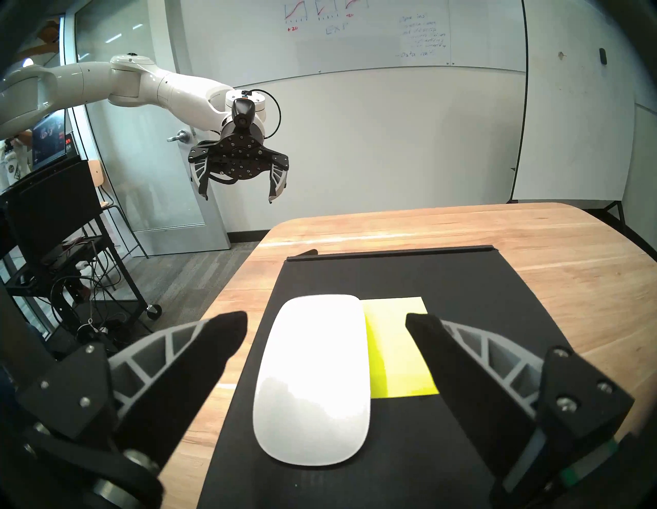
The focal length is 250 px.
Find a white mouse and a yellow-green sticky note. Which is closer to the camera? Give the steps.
White mouse: pixel (311, 402), depth: about 11.4 cm
Yellow-green sticky note: pixel (400, 373), depth: about 13.4 cm
Compare the depths: 11.4 < 13.4
Closer: white mouse
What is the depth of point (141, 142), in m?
1.780
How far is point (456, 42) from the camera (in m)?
1.368
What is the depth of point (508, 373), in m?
0.064
